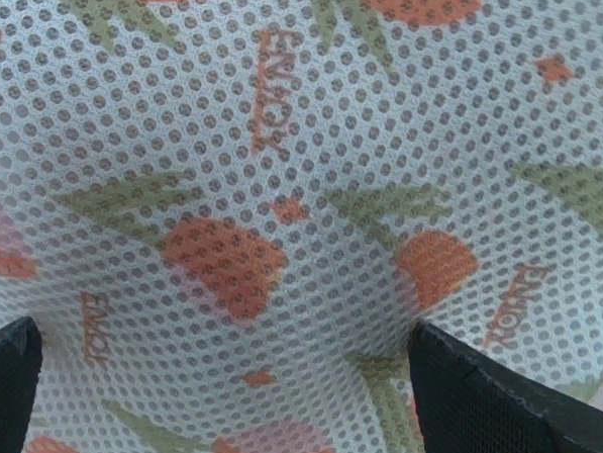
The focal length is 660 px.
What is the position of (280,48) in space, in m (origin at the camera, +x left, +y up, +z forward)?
(0.004, 0.033, 0.123)

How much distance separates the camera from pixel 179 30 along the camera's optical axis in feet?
0.394

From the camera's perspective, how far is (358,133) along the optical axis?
0.416 feet

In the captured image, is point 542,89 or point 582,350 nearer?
point 542,89

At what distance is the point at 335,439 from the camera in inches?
5.88

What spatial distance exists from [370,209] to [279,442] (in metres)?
0.058

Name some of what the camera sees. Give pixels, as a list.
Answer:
- mesh (178, 113)

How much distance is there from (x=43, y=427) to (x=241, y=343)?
0.055m

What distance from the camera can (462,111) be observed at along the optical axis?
130 millimetres

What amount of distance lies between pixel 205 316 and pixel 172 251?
1.6 centimetres

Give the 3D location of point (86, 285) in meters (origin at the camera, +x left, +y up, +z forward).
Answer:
(0.045, -0.012, 0.132)

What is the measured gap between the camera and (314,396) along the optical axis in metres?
0.144

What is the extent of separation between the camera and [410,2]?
4.97 inches

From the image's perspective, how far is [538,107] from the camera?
0.133 meters

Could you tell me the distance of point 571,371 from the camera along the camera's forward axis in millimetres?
155

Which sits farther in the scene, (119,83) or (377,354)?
(377,354)

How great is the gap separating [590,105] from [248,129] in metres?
0.067
